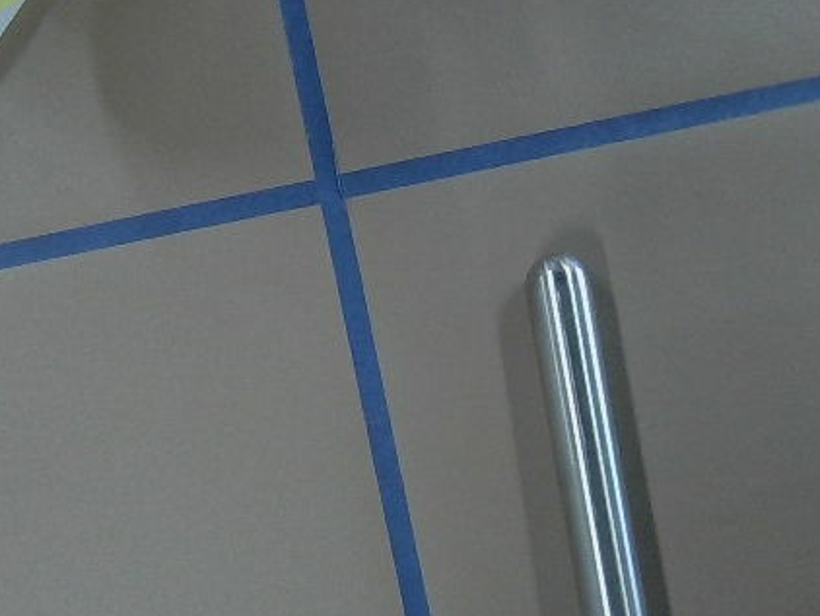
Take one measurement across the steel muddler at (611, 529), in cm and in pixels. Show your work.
Real size ≈ 2.5 cm
Opposite edges: (571, 535), (637, 526)
Apparent size = √((637 - 571)² + (535 - 526)²) = 67 px
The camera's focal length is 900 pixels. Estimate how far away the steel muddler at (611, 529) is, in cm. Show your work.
Distance from the camera = focal length × real size / apparent size = 900 × 2.5 / 67 = 33.6 cm
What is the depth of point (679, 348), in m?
0.357
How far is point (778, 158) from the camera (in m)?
0.355
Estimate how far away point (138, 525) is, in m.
0.358
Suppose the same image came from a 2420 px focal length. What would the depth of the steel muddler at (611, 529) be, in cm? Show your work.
Distance from the camera = focal length × real size / apparent size = 2420 × 2.5 / 67 = 90.3 cm
